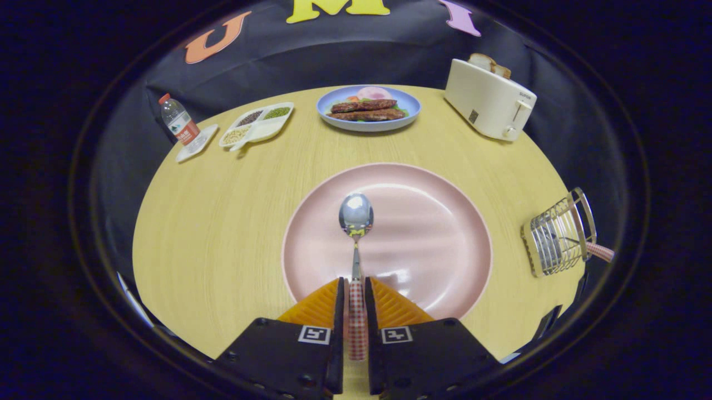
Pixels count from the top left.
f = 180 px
depth of pixel (341, 212)
Answer in mm. Tell me briefly.
The distance between the lens and pixel (341, 212) is 189 mm.
Is pixel (460, 93) farther from the camera than pixel (323, 175)?
Yes.
depth of pixel (328, 224)
Answer in mm. Tell me briefly.
Along the camera's viewing axis, pixel (328, 224) is 185 mm out.
